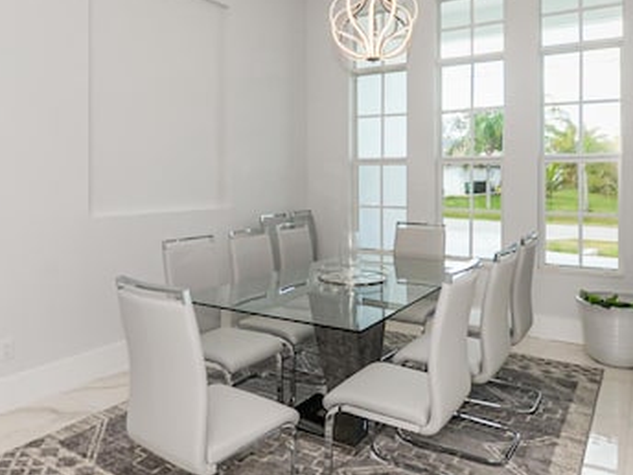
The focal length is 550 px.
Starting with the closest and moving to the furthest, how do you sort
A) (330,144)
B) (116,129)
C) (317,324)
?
(317,324), (116,129), (330,144)

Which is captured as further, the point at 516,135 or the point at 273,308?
the point at 516,135

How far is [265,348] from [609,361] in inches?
95.5

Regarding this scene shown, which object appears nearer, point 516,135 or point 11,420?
point 11,420

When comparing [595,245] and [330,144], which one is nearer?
[595,245]

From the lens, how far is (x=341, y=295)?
113 inches

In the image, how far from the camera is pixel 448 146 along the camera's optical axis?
16.2 ft

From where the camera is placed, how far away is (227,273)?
4299 mm

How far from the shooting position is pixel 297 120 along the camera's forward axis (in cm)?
537

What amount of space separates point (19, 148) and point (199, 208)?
1.52 m

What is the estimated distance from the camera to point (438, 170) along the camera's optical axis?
4960 mm

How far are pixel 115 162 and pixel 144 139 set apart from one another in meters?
0.31

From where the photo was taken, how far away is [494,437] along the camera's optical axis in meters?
2.88

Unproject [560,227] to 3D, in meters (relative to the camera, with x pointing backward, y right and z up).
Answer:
(-4.52, 1.94, 0.10)

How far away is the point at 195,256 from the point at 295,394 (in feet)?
3.23

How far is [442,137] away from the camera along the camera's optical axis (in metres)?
4.96

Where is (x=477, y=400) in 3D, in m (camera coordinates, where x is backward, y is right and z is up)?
(-3.31, 0.91, -0.90)

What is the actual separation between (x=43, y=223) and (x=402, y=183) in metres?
3.17

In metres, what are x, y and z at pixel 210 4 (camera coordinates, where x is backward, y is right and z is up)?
(-4.31, -0.87, 1.91)

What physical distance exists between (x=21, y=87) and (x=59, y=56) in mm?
325

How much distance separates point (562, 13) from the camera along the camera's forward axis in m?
4.32

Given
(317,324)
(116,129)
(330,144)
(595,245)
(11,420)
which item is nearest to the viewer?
(317,324)

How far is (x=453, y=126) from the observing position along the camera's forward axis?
4.89 metres
